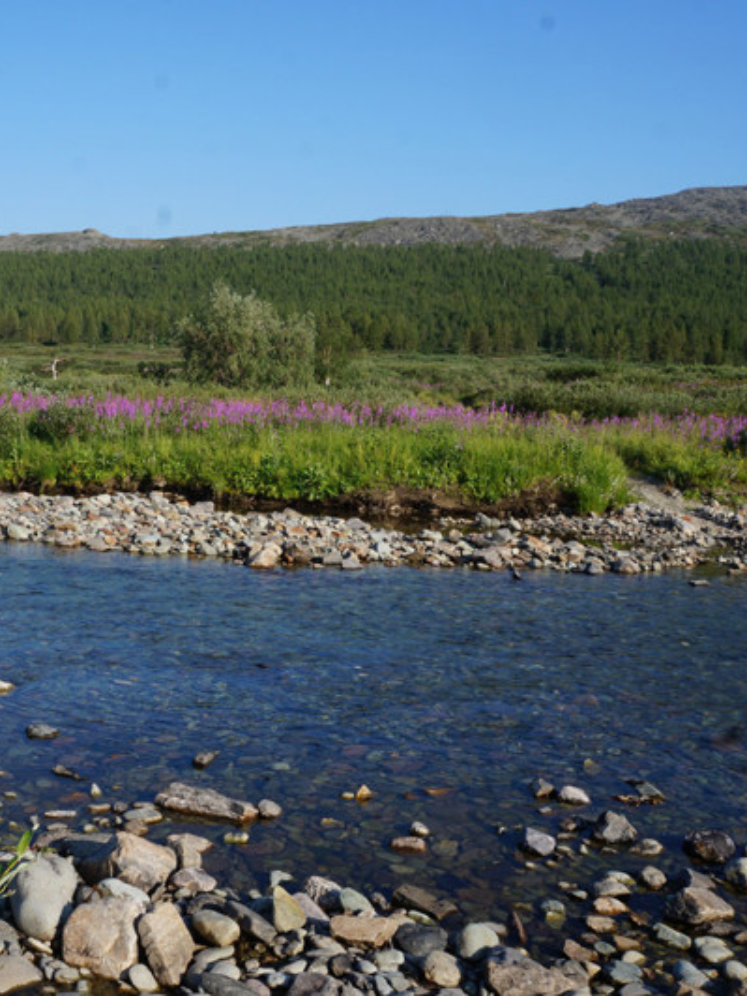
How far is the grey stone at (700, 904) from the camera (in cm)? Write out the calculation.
Edges: (666, 910), (734, 910)
Physical size ≈ 30.4 cm
Size in the image = 734 - 666 = 68 px
Focal length ≈ 990 px
Depth = focal length · physical size / size in the image = 990 · 30.4 / 68 = 442.6 cm
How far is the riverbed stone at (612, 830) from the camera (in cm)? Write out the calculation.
Edges: (591, 834), (637, 834)
Physical size ≈ 23.9 cm
Size in the image = 637 - 591 = 46 px
Depth = focal length · physical size / size in the image = 990 · 23.9 / 46 = 514.4 cm
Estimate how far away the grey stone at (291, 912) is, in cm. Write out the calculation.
Edges: (281, 886), (281, 933)
Physical size ≈ 20.2 cm
Size in the image = 933 - 886 = 47 px
Depth = focal length · physical size / size in the image = 990 · 20.2 / 47 = 425.5 cm
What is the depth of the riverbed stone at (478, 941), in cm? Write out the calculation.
Edges: (455, 941), (501, 941)
Physical size ≈ 19.0 cm
Size in the image = 501 - 455 = 46 px
Depth = focal length · physical size / size in the image = 990 · 19.0 / 46 = 408.9 cm
